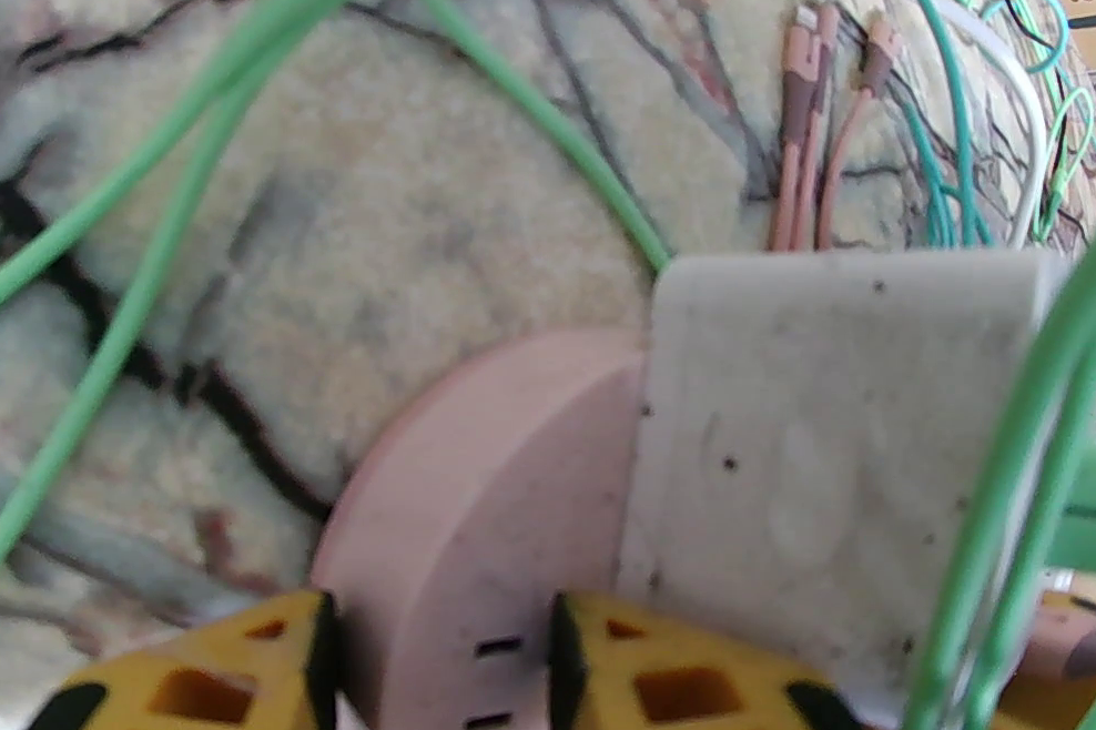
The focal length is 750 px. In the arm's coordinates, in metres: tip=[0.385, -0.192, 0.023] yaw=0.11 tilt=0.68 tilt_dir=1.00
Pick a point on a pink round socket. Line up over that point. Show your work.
Pink round socket: pixel (489, 465)
Where the gripper would land: (411, 599)
Error right in the picture: about 0.005 m
Error up in the picture: about 0.021 m
Picture right, in the arm's axes = (cos(yaw), sin(yaw)) = (cos(0.11), sin(0.11)) = (0.994, 0.110)
Picture up, in the arm's axes = (-sin(yaw), cos(yaw)) = (-0.110, 0.994)
Move = error right * picture right + error up * picture up = 0.005 * (0.994, 0.110) + 0.021 * (-0.110, 0.994) = (0.003, 0.021) m
Target = tip + move = (0.385, -0.192) + (0.003, 0.021) = (0.388, -0.171) m
Length of the move = sqrt(0.003^2 + 0.021^2) = 0.021 m
Lined up before the move (within 0.02 m)? 0.021 >= 0.02, so no
